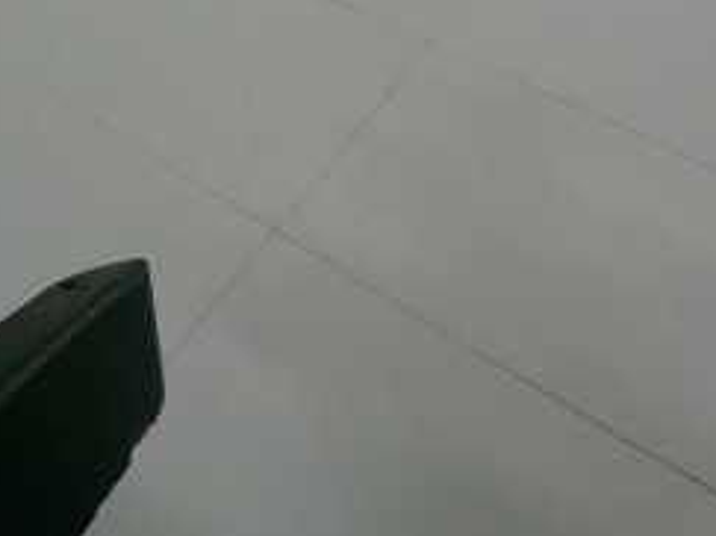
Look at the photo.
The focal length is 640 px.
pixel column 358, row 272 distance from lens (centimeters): 20.0
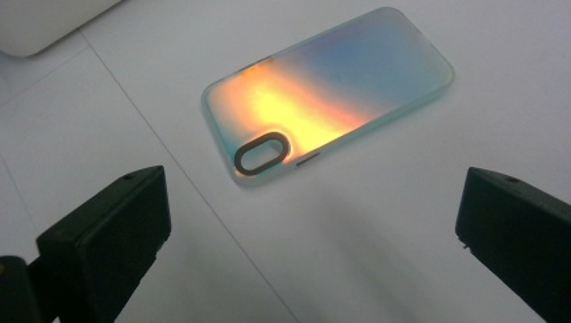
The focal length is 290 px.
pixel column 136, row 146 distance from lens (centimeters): 19.2
